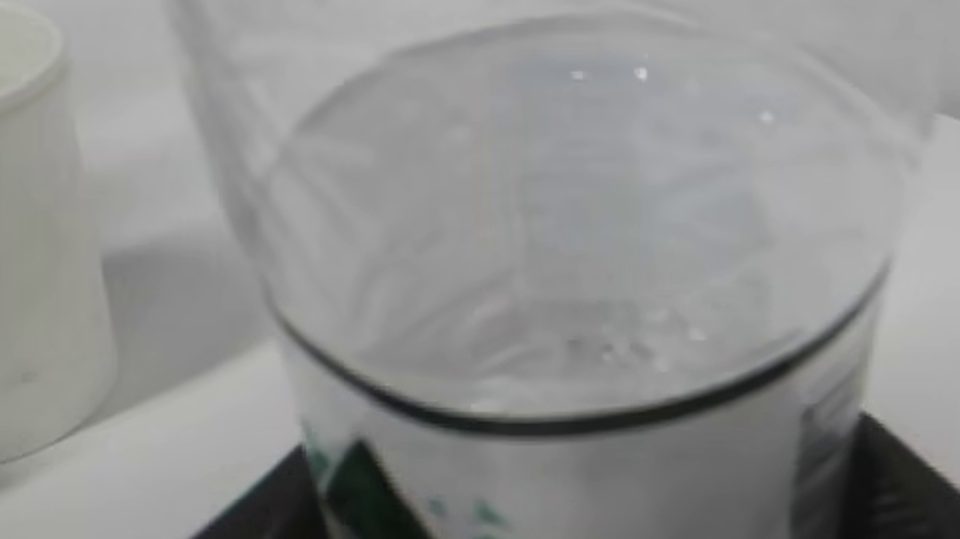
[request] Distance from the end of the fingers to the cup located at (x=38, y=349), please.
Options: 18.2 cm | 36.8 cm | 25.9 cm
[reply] 18.2 cm
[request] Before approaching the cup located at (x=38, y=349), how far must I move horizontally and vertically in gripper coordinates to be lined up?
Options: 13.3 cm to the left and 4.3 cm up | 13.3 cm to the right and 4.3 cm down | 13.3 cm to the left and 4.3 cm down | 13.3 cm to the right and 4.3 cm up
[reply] 13.3 cm to the left and 4.3 cm down
